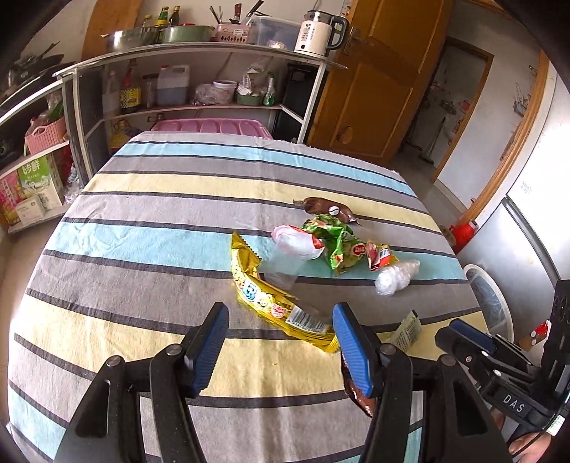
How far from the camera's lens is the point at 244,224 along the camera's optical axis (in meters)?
0.225

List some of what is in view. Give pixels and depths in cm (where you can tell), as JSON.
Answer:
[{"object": "striped tablecloth", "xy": [142, 228], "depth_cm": 19.0}, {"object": "crumpled green wrapper", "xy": [335, 245], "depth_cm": 19.0}, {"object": "long yellow snack wrapper", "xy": [270, 295], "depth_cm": 14.5}, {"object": "clear plastic cup", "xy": [281, 270]}, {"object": "brown wrapper", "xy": [328, 210]}]

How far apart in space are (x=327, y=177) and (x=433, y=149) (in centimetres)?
378.3

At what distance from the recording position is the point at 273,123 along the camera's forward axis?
1.200m

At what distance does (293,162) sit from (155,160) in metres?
0.221

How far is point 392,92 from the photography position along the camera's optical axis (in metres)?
0.969

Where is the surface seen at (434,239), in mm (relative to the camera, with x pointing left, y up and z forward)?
(-253, 15, 303)

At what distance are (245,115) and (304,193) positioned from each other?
1047 mm

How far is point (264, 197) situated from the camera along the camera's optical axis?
10.28 inches

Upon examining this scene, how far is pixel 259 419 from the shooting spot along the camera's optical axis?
0.112 m

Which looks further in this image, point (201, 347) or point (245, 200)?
point (245, 200)

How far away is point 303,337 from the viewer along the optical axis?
14.8 cm

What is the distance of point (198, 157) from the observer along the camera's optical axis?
29.5 centimetres

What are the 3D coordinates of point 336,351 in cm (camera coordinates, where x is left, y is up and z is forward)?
(-4.2, -8.1, 15.6)

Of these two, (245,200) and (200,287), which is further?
(245,200)

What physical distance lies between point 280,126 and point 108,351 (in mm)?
1337

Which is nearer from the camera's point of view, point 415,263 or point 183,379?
point 183,379

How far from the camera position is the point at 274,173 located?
30.3 cm
